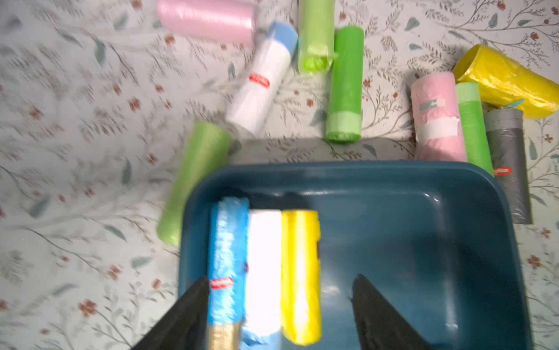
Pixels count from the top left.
[request] Relative to where the hand is now, is the yellow roll seen at [301, 325] left or right?
[reply] Right.
[request] Should you shift left or right to be lined up with the pale pink roll seen at [439, 136]?
[reply] Right.
[request] In the wrist cam view, is the pale pink roll seen at [439, 136] up or down from where the gripper points, and by how much (cm)?
[reply] Up: 1.5 cm.
[request] How far away along the pointing direction is the pale pink roll seen at [439, 136] from the gripper fingertips (cm)?
[reply] About 18.2 cm.
